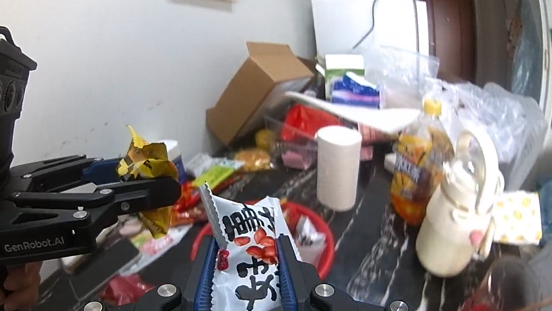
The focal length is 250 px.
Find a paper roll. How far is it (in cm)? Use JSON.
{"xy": [339, 144], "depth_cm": 35.7}
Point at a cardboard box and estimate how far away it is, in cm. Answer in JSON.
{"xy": [272, 71], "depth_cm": 51.6}
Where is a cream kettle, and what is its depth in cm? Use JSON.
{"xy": [448, 228], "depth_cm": 21.9}
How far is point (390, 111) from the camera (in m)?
0.526
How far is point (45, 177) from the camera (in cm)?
13.8
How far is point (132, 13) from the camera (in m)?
0.404
